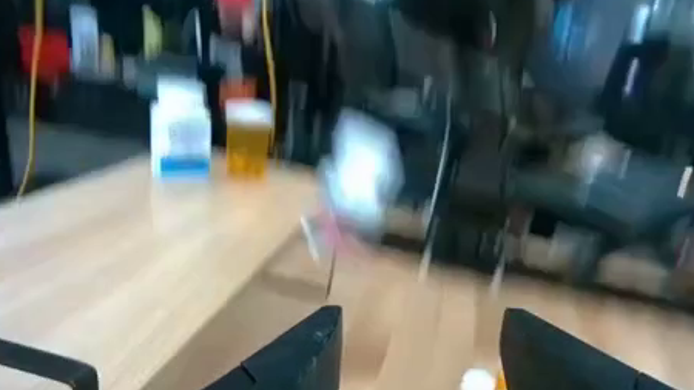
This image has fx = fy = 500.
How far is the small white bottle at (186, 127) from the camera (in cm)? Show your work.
Physical span ~ 5.2 cm
Edges: (151, 127), (210, 127)
Span in pixels = 210 - 151 = 59 px
Depth = focal length * physical span / span in pixels = 500 * 5.2 / 59 = 44.1 cm
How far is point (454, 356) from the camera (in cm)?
53.5
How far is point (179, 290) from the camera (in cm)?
29.6
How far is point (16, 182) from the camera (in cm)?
232.4
